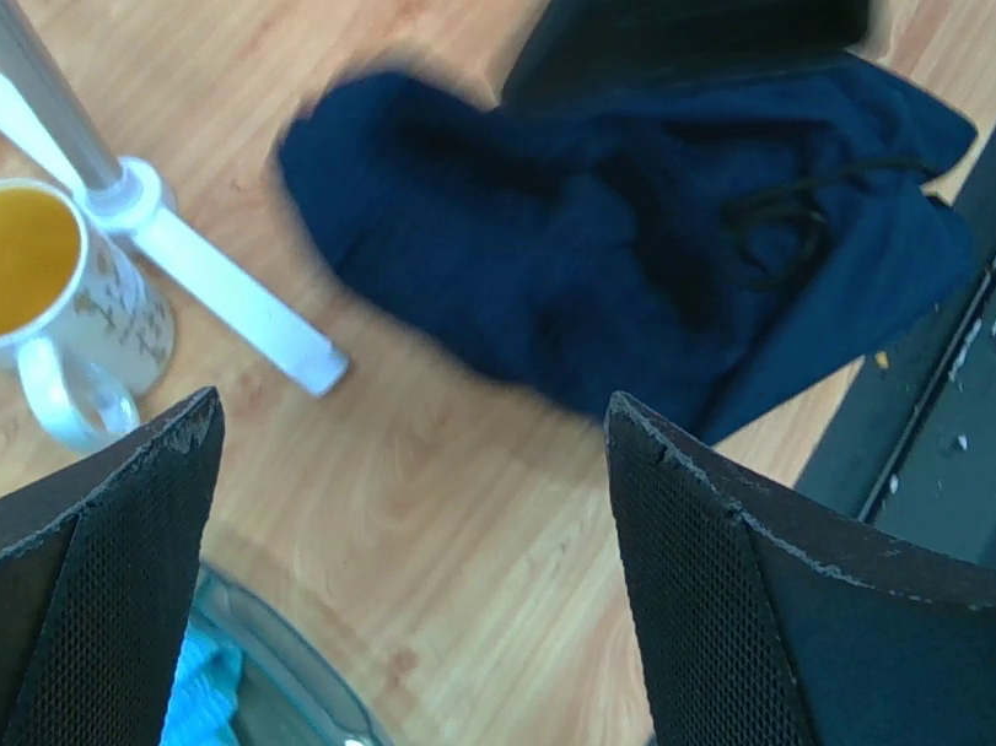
Q: Looking down from my wrist, is the light blue garment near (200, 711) off to my left?
(A) Yes
(B) No
A: (A) Yes
